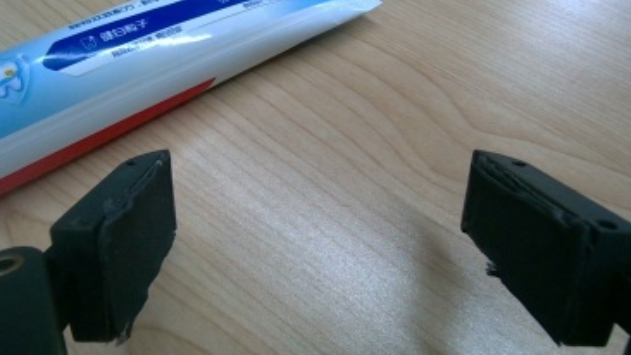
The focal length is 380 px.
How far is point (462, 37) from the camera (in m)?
0.158
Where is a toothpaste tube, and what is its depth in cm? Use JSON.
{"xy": [23, 109], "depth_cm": 10.6}
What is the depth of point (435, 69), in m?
0.149
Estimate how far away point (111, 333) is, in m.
0.064
